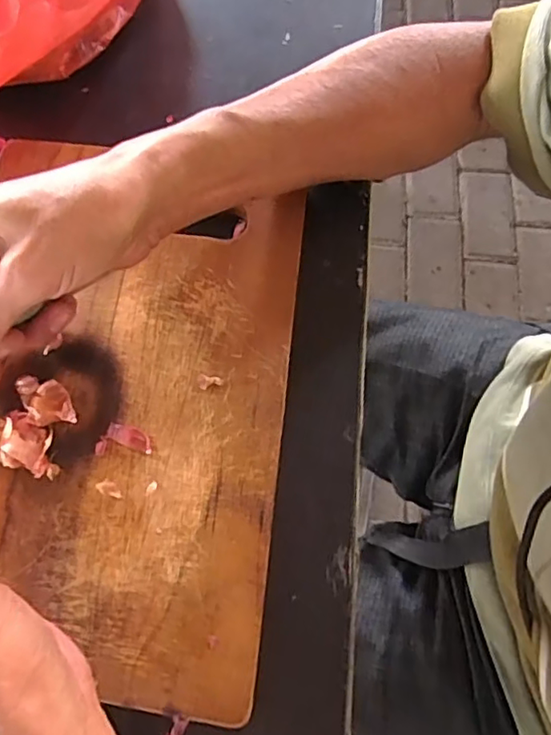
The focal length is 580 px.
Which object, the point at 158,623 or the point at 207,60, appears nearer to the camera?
the point at 158,623

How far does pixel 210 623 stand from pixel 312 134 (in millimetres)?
248

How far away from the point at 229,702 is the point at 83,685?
0.231ft

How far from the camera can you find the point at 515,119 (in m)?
0.34

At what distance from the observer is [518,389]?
0.52 m

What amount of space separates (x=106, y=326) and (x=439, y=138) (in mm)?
224

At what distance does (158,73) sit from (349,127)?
0.17 meters

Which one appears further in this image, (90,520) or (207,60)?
(207,60)

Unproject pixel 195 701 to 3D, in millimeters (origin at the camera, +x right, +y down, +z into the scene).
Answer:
(-40, 149, 280)

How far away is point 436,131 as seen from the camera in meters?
0.33

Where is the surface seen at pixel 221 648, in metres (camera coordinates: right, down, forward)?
(-0.029, 0.128, 0.285)

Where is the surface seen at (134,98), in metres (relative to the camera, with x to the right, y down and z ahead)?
(-0.102, -0.192, 0.378)

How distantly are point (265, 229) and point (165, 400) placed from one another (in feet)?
0.38

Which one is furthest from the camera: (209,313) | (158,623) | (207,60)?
(207,60)

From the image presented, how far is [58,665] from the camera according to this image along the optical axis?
22.7 cm

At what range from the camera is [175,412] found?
0.31 m

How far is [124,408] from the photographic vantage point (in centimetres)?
31.0

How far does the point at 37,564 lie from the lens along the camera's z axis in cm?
28.9

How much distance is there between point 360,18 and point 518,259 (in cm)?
91.5

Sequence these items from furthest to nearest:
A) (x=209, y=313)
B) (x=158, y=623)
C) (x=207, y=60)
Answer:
1. (x=207, y=60)
2. (x=209, y=313)
3. (x=158, y=623)

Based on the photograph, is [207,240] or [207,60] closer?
[207,240]

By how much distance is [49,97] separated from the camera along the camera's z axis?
370mm

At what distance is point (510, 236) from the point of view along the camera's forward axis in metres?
1.21
